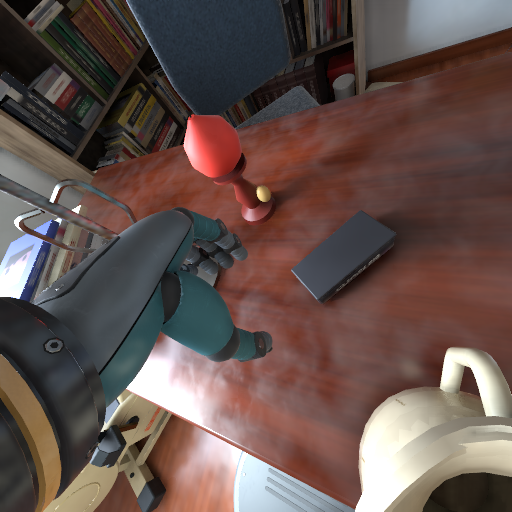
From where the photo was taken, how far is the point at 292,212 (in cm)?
33.7

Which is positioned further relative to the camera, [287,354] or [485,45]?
[485,45]

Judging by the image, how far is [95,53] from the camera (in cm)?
94.6

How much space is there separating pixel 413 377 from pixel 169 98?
160.7 cm

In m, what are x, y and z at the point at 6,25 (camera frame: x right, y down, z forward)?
(-0.850, -0.785, 0.756)

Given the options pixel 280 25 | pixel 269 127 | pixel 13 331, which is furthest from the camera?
pixel 280 25

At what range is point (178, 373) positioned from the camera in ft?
1.023

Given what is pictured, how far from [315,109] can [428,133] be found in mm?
195

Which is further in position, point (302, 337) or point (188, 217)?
point (302, 337)

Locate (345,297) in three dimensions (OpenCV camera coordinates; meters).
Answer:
(0.104, 0.048, 0.257)

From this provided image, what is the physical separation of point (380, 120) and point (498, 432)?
387 millimetres

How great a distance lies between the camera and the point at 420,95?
1.054 ft

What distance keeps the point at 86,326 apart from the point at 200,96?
1.058 m

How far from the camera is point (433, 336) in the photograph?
0.210 m

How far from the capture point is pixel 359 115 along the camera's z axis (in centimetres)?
35.5

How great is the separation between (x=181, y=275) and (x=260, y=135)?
0.428m

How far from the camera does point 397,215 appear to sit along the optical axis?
0.881 feet

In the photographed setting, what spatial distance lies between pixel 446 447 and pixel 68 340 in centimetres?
11.7

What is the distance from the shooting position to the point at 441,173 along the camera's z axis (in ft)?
0.872

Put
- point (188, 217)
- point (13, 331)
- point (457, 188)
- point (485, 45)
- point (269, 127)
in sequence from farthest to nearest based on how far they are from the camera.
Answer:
point (485, 45)
point (269, 127)
point (457, 188)
point (188, 217)
point (13, 331)

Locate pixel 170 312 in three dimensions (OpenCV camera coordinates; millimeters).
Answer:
(-36, 24, 92)

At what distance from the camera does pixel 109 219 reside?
0.576m

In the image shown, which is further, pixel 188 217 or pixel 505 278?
pixel 505 278
